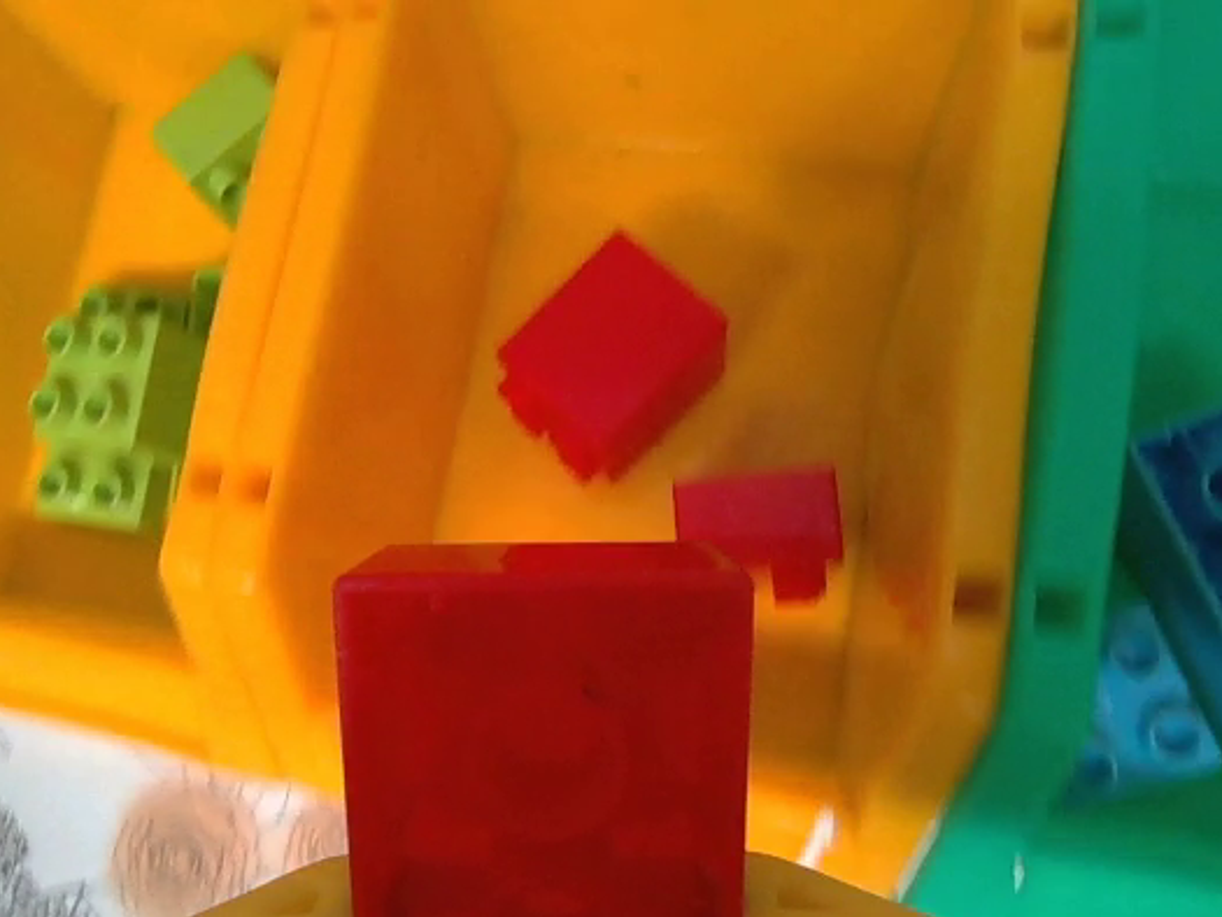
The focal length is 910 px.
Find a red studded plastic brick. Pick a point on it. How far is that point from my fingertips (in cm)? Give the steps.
Where the fingertips would meet: pixel (544, 904), depth ≈ 9.3 cm
Red studded plastic brick: pixel (543, 699), depth ≈ 6.1 cm
Forward = object depth - fingertip depth = 6.1 - 9.3 = -3.2 cm
Right of the fingertips ≈ 0.0 cm
Down from the fingertips ≈ -2.6 cm
Distance = √(forward² + right² + down²) = √((-3.2)² + 0.0² + (-2.6)²) = 4.1 cm
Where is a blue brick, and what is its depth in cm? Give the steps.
Pixel: (1148, 734)
Edges: (1109, 624), (1147, 788)
Apparent span = √((1147 - 1109)² + (788 - 624)²) = 168 px
Real span ≈ 3.1 cm
Depth = focal length · real span / apparent span = 910 · 3.1 / 168 = 16.8 cm
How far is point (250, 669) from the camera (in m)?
0.16
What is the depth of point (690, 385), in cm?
20.0
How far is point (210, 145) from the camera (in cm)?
21.7
